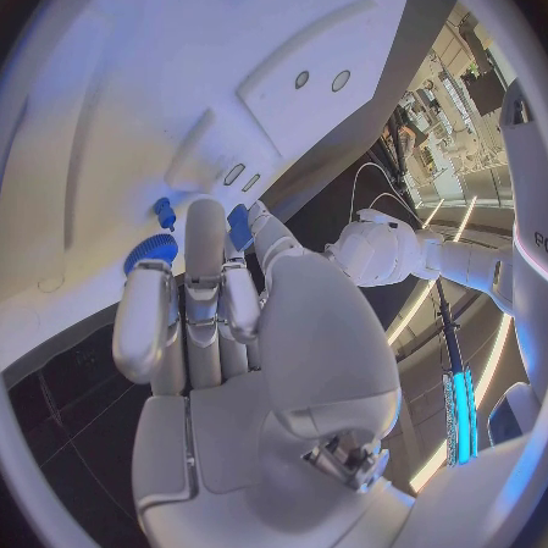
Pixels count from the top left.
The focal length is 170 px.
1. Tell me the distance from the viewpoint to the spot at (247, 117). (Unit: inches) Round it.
4
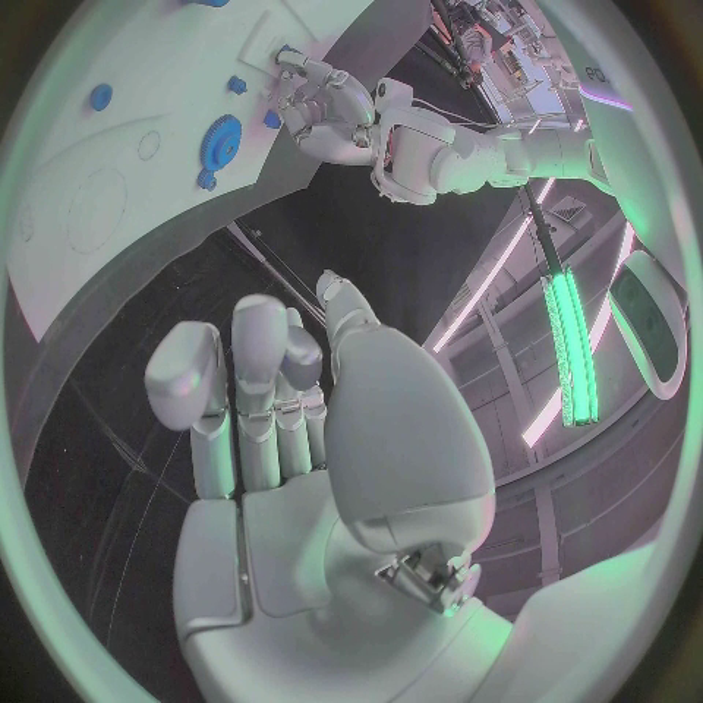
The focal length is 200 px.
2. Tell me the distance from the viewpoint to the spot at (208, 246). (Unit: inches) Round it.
26
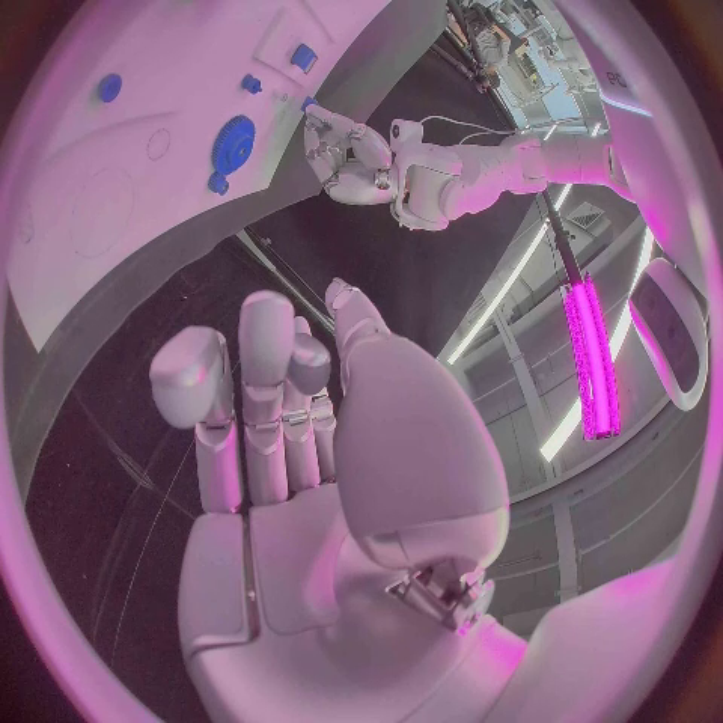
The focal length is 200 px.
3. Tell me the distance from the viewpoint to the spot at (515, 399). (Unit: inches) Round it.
86
